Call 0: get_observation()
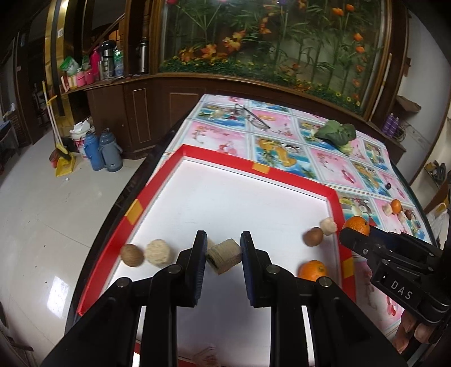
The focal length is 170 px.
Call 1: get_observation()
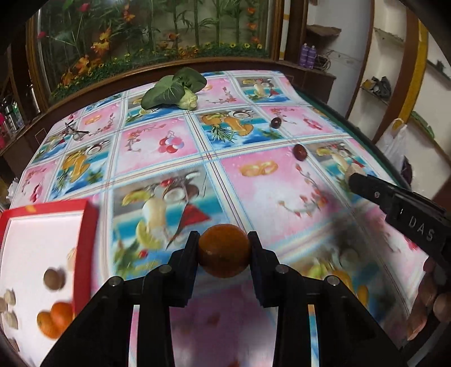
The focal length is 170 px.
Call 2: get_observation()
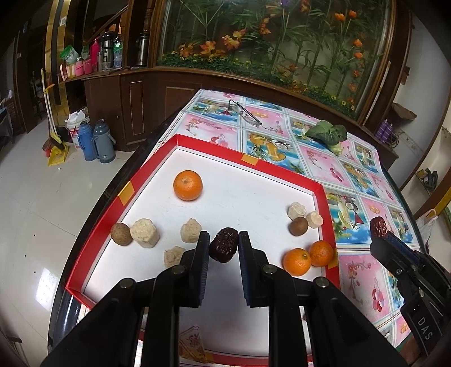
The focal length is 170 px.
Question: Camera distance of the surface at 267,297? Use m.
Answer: 0.065 m

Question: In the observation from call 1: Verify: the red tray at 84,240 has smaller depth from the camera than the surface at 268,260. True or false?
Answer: False

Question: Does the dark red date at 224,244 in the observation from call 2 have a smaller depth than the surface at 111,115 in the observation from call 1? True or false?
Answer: True

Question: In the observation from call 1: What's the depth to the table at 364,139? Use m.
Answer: 0.285 m

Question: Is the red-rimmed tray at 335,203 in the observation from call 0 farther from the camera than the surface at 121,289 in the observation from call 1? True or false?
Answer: True

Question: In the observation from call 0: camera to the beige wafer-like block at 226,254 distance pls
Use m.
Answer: 0.111 m

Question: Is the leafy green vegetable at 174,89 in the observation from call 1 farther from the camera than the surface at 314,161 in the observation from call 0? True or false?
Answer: False

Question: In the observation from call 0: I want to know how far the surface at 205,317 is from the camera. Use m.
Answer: 0.122 m

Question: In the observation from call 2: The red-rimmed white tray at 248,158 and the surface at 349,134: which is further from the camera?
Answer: The surface at 349,134

